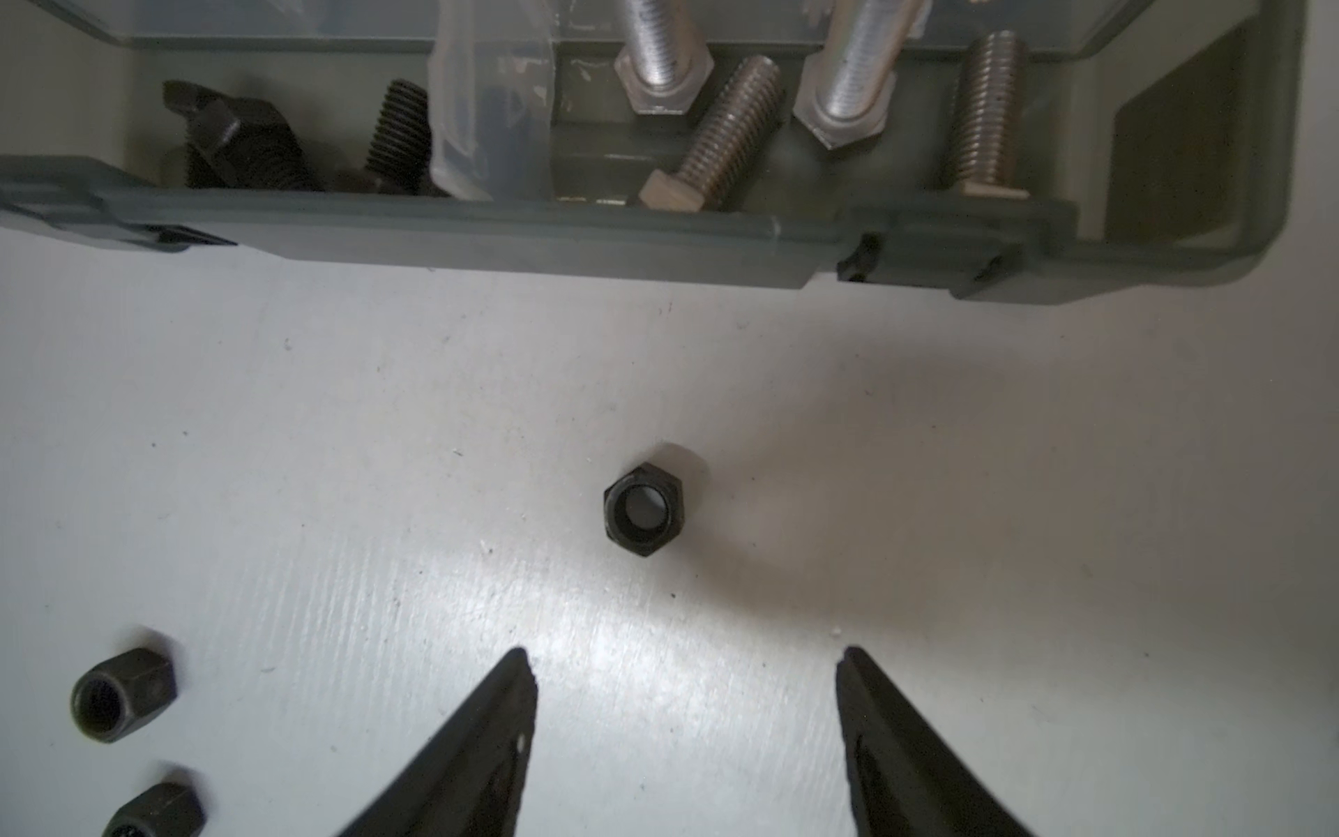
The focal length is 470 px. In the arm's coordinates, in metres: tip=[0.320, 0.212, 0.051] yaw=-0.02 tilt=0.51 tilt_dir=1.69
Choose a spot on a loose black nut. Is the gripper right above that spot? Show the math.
Loose black nut: at (643, 514)
Spot straight below the gripper: (690, 609)
Gap right in the image ≈ -0.014 m
Gap up in the image ≈ 0.026 m
Image right, in the arm's axes = (cos(yaw), sin(yaw)) = (cos(-0.02), sin(-0.02)) = (1.000, -0.020)
Image up, in the arm's axes = (-sin(yaw), cos(yaw)) = (0.020, 1.000)
Move = gap right * image right + gap up * image up = -0.014 * (1.000, -0.020) + 0.026 * (0.020, 1.000) = (-0.013, 0.026) m
Goal = tip + move = (0.320, 0.212) + (-0.013, 0.026) = (0.307, 0.238) m
Length of the move = sqrt((-0.013)^2 + 0.026^2) = 0.029 m
Lined up (within 0.02 m)? 0.029 >= 0.02, so no
